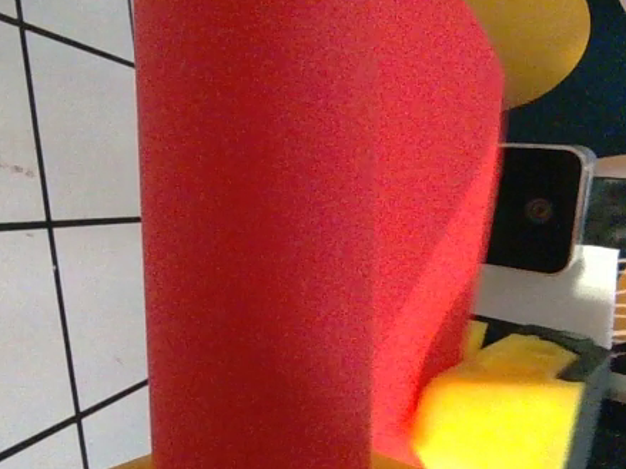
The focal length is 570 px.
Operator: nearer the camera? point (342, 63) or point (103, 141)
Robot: Point (342, 63).
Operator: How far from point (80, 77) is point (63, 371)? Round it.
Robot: 16 centimeters.
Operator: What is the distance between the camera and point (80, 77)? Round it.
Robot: 31 centimeters.
